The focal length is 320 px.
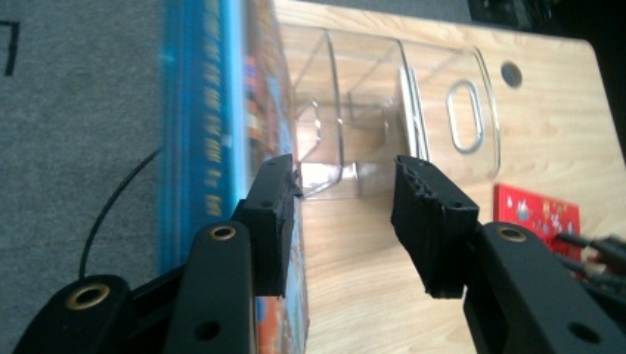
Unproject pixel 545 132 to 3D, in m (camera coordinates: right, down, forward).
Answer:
(0.409, -0.079, 0.559)

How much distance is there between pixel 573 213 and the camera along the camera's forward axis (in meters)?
0.528

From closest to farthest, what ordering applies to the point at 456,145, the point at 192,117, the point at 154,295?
the point at 154,295 < the point at 192,117 < the point at 456,145

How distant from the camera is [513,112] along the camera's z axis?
541 millimetres

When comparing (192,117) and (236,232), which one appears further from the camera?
(192,117)

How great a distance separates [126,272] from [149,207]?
185 millimetres

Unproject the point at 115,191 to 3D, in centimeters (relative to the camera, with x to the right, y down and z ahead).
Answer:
(-55.9, 3.9, 90.3)

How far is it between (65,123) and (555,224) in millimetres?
1174

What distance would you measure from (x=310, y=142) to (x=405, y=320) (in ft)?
0.839

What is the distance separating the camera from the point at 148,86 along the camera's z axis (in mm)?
987

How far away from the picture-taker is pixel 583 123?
60.0 centimetres

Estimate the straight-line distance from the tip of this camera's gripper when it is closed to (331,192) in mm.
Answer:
292

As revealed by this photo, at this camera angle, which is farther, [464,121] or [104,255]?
[104,255]

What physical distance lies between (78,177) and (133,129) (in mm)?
197

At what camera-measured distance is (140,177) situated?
93.1 centimetres

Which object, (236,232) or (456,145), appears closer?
(236,232)

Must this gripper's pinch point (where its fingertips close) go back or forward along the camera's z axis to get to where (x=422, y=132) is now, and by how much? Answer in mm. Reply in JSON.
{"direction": "forward", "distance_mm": 197}

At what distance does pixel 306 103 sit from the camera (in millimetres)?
416

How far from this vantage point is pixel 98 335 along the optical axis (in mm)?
48

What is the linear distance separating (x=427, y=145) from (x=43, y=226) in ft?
3.226

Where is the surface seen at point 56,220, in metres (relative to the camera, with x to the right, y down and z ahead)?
(-0.681, 0.116, 0.845)

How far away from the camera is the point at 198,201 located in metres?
0.117

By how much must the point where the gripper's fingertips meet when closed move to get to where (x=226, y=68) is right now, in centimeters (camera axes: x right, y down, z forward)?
(-4.6, -4.7, 2.1)

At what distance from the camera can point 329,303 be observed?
377mm

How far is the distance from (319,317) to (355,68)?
330mm

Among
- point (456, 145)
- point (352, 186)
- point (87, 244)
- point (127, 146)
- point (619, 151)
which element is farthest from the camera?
point (127, 146)

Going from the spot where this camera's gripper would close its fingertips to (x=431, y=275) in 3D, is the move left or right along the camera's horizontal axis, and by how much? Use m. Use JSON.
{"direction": "right", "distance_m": 0.020}
